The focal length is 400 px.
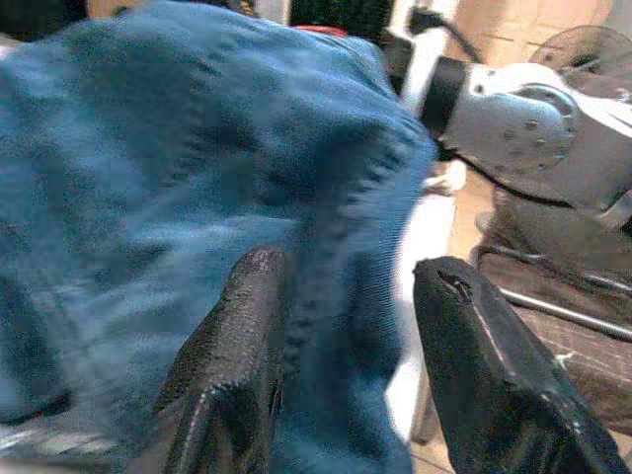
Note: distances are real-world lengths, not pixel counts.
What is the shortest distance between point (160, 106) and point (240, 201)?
0.227ft

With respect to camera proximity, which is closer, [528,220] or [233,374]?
[233,374]

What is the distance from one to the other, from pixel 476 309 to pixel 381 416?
0.218 ft

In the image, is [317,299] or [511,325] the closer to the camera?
[511,325]

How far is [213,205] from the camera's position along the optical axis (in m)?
0.169

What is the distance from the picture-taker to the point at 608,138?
0.214m

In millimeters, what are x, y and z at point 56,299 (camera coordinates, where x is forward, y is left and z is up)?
(176, 116, -28)

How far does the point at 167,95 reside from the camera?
0.186m

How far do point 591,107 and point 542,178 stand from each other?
4.6 centimetres

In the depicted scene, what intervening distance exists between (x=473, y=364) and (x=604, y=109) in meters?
0.223

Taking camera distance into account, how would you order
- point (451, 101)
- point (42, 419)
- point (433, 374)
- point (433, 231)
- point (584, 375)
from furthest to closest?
point (584, 375)
point (433, 231)
point (451, 101)
point (42, 419)
point (433, 374)

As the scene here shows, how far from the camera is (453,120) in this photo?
0.237 metres

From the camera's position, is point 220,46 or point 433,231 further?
point 433,231

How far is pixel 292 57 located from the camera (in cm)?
17.0

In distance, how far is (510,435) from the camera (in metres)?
0.062

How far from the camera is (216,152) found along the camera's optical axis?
0.173m

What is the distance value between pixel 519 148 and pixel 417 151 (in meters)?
0.124

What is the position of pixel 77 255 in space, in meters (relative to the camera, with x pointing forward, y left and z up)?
(0.183, 0.111, -0.008)

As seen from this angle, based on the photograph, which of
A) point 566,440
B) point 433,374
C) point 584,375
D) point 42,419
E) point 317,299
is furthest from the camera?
point 584,375

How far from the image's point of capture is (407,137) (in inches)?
5.72

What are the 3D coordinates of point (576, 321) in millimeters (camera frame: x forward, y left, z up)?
(735, -476, -156)

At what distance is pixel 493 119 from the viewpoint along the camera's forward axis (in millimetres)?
230

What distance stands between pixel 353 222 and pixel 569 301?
0.804 meters
